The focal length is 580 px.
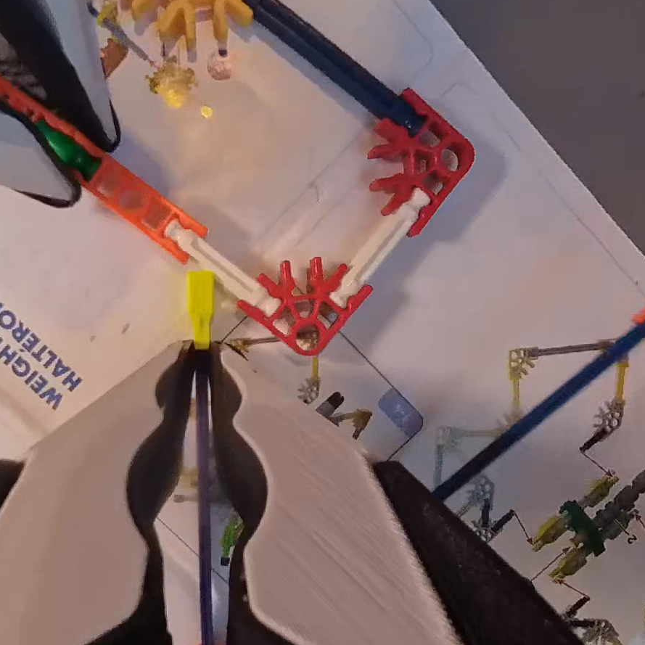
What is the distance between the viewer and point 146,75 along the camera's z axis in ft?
0.48

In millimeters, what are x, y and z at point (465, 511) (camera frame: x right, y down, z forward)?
(37, 54, 167)

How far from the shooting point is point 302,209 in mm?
157

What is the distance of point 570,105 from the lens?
17.0 cm

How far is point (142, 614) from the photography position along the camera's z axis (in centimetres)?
6.4

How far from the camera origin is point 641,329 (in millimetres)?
176

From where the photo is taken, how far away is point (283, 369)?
15.6cm

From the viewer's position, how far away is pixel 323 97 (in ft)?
0.52

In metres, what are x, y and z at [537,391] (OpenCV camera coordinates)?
(0.055, 0.021, 0.171)

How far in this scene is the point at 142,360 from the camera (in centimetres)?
14.8

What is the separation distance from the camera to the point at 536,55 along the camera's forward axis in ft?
0.55
